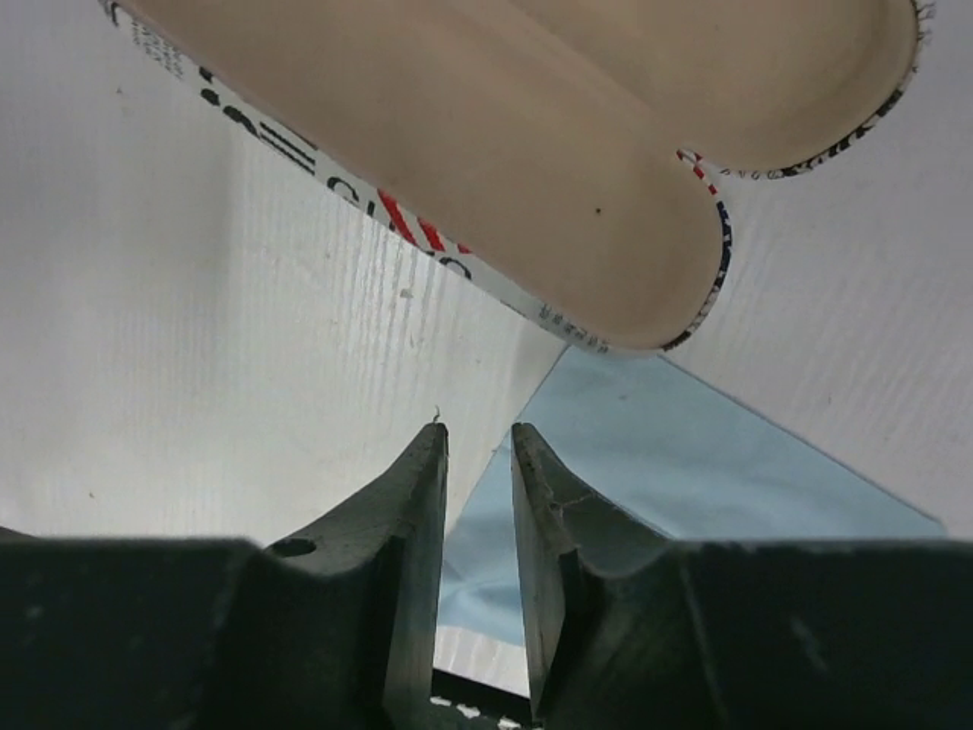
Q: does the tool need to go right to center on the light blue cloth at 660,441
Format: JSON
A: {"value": true}
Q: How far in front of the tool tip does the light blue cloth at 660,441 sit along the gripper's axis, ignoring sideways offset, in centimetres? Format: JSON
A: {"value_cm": 1.8}
